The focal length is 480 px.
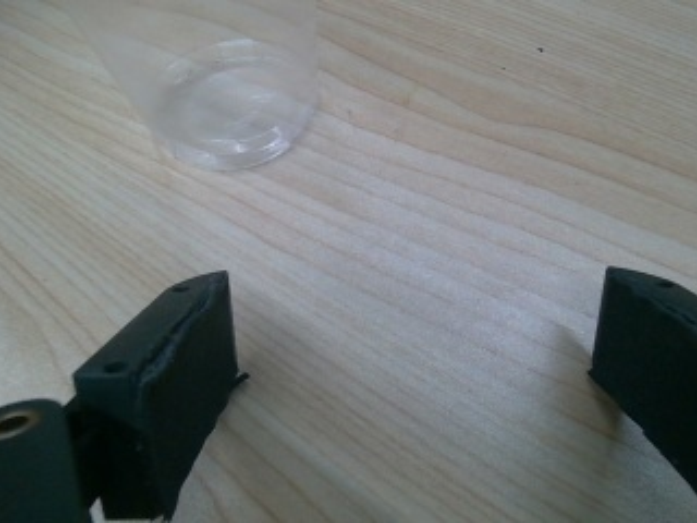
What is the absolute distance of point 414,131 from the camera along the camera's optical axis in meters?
0.136

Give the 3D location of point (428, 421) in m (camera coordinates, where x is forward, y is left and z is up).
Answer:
(0.097, -0.017, -0.033)

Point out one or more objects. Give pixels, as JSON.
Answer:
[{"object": "clear plastic cup", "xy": [223, 92]}]

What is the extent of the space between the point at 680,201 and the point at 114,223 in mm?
149

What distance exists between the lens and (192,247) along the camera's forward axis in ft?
0.396

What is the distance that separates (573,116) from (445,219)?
55 mm

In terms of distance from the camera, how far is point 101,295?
115mm

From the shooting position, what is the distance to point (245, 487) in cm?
9.3

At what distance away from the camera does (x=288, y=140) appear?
134 millimetres

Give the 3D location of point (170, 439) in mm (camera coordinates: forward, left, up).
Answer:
(65, 24, -24)

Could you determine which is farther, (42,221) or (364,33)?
(364,33)

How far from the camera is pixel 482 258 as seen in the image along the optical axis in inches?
4.54

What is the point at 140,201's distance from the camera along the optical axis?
0.128 metres

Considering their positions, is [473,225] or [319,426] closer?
[319,426]

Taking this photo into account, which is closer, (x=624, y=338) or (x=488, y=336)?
(x=624, y=338)

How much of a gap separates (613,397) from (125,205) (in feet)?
0.405

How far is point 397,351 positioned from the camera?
0.105 meters

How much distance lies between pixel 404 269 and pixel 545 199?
4.4 centimetres
